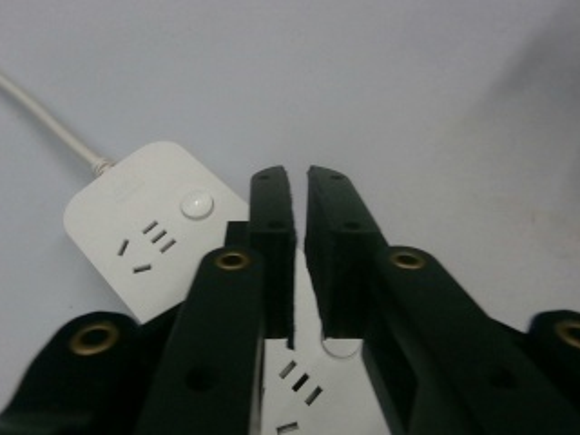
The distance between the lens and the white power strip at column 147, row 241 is 170 millimetres.
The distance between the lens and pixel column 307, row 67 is 268 millimetres.
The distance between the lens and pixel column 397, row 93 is 258 millimetres.
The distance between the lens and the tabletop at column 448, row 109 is 252 millimetres.
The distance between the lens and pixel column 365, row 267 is 83 millimetres.
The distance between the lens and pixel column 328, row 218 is 87 millimetres.
